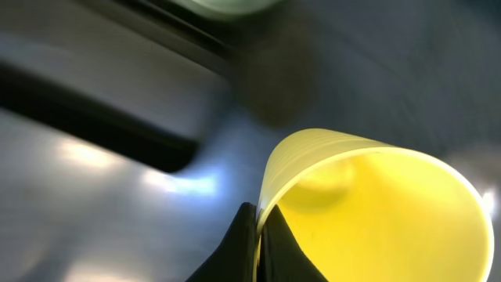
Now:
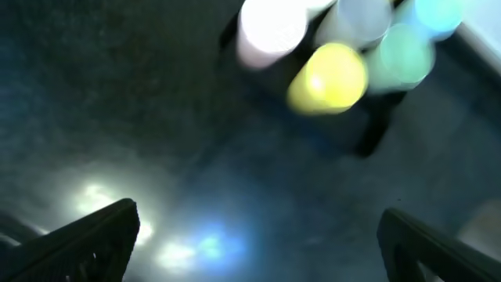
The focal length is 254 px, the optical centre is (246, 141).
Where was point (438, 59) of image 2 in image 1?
out of view
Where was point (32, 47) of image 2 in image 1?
out of view
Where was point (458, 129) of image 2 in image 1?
[415, 53]
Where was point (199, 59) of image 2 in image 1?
out of view
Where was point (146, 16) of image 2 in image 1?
out of view
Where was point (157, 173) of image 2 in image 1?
out of view
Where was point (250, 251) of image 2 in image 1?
out of view
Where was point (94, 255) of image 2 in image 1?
on the gripper
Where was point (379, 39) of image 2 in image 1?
out of view
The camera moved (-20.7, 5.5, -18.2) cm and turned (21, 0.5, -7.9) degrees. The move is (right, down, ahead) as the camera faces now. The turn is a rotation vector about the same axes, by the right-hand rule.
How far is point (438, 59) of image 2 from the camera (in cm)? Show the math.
Same point in image 1: out of view, so can't triangulate
Depth: about 46.3 cm
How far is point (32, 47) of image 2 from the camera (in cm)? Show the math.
Same point in image 1: out of view, so can't triangulate
Depth: about 31.4 cm
